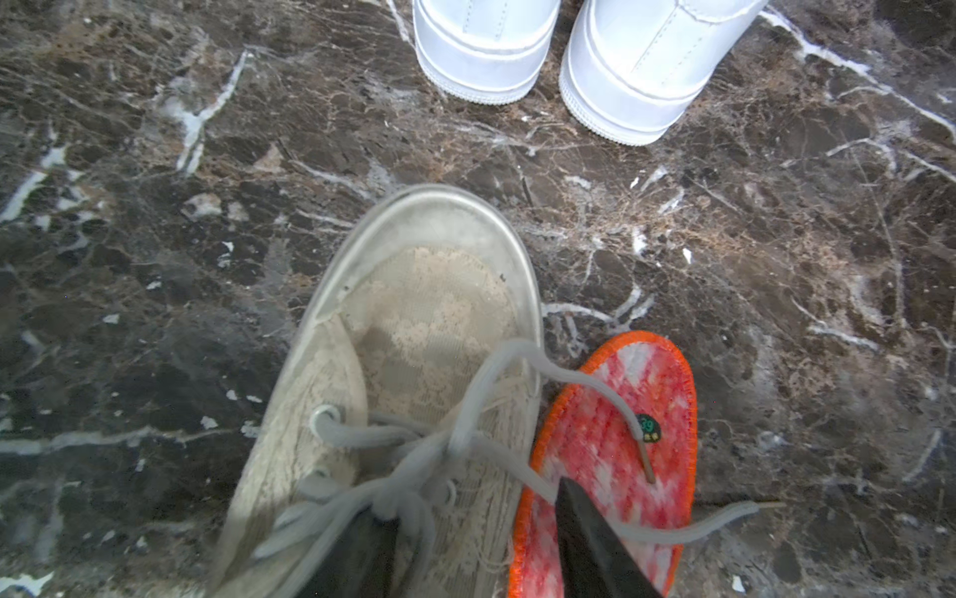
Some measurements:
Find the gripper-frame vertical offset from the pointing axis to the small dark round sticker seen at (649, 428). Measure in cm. down by 3.4
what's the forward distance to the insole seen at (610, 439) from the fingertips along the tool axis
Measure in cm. 5.4
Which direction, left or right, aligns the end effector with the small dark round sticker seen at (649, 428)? right
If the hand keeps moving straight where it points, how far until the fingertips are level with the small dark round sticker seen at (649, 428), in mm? 59
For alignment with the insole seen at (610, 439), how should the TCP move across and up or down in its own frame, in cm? right by 6.4, down by 3.5
